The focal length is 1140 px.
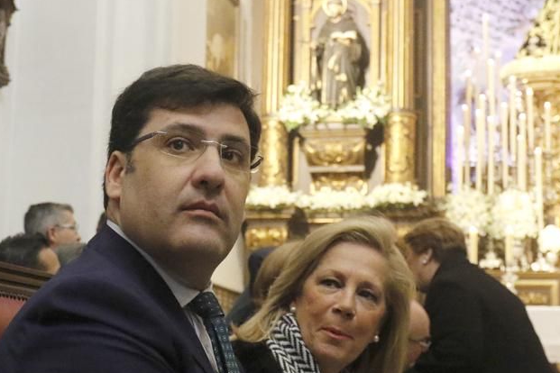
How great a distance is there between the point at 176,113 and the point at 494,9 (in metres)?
10.6

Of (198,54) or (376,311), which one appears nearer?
(376,311)

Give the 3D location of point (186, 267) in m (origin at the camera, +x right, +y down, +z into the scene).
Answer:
(-0.15, 0.13, 1.80)

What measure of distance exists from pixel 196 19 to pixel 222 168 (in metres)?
4.71

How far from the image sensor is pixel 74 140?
5786mm

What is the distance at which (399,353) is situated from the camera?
2.88 m

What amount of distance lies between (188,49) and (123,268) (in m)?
4.66

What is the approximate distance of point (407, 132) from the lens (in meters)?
10.5

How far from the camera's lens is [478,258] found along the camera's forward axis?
1033 centimetres

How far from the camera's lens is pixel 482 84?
37.5ft

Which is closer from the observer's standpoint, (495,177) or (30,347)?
(30,347)

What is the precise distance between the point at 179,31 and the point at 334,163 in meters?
4.67

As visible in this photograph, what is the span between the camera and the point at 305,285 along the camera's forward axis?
2.79m

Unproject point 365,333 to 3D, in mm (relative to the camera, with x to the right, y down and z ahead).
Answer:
(205, 354, 2753)

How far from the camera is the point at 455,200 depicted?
10342 millimetres

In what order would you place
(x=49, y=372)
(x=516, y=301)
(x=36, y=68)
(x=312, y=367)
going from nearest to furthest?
(x=49, y=372) < (x=312, y=367) < (x=516, y=301) < (x=36, y=68)

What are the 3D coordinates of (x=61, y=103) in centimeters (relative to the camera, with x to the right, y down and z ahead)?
(-112, -43, 583)

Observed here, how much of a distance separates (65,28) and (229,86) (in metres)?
4.21

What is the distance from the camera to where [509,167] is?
10.7m

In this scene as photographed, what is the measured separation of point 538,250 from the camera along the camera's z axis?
409 inches

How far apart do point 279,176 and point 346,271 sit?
7860 millimetres

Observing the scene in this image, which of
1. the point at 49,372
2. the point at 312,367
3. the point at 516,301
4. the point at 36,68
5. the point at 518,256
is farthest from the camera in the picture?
the point at 518,256

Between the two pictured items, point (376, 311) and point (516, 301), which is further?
point (516, 301)
